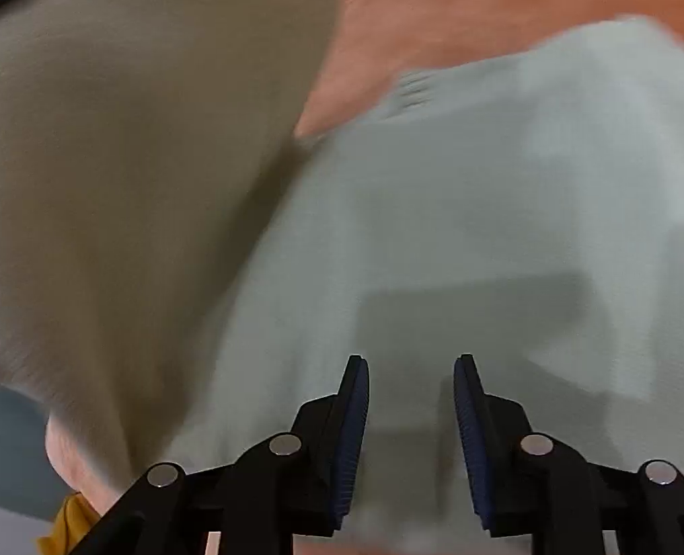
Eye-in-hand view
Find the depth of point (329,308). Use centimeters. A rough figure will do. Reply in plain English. The distance from the camera to point (329,308) is 22 centimetres.
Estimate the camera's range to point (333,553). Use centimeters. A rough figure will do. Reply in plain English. Along the camera's viewing axis, point (333,553) is 17 centimetres out.
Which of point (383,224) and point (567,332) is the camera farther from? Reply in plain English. Checking point (383,224) against point (567,332), the farther from the camera turns out to be point (383,224).
